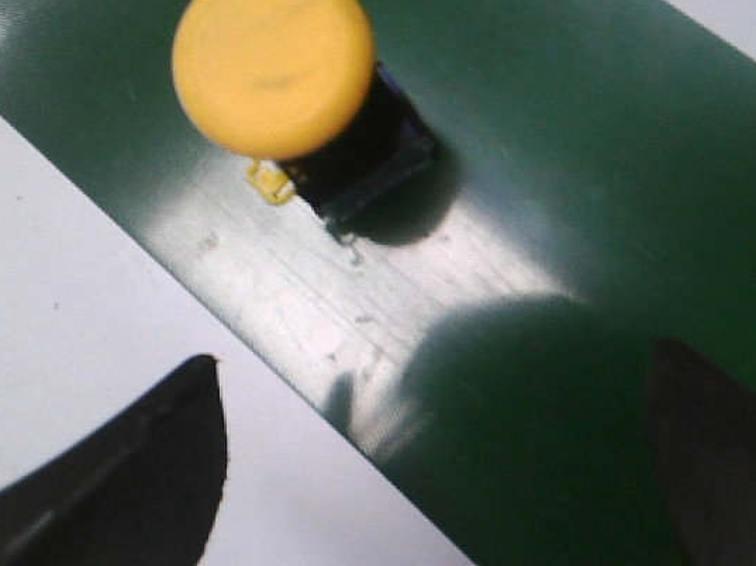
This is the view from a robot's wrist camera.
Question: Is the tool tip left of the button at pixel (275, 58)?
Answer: No

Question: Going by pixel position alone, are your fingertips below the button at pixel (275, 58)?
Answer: Yes

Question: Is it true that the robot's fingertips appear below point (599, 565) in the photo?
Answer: No

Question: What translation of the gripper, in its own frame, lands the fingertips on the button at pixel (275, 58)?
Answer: Left by 27 millimetres, up by 55 millimetres and forward by 17 millimetres

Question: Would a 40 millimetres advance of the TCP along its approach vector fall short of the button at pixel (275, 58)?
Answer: No

